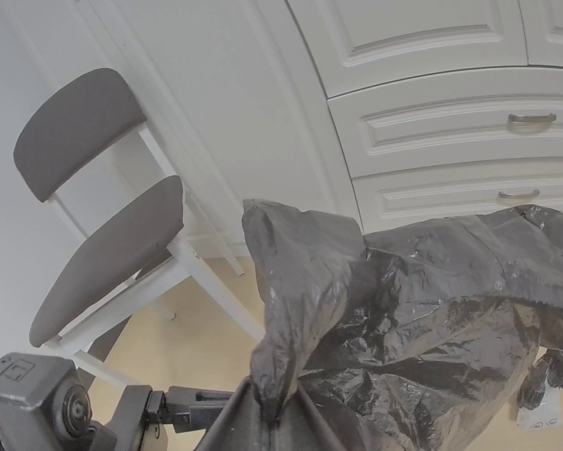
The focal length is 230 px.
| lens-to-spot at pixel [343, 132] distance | 0.468 m |
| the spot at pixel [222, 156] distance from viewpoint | 0.606 m |
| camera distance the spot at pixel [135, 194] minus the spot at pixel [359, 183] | 0.269 m |
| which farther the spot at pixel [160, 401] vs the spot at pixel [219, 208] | The spot at pixel [219, 208] |
